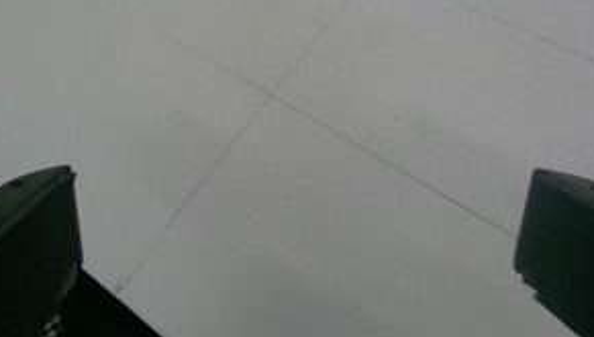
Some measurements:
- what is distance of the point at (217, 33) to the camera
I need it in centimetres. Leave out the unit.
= 21.8
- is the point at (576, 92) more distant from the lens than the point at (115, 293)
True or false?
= true
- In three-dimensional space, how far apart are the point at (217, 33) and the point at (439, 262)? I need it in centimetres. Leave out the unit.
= 14.6
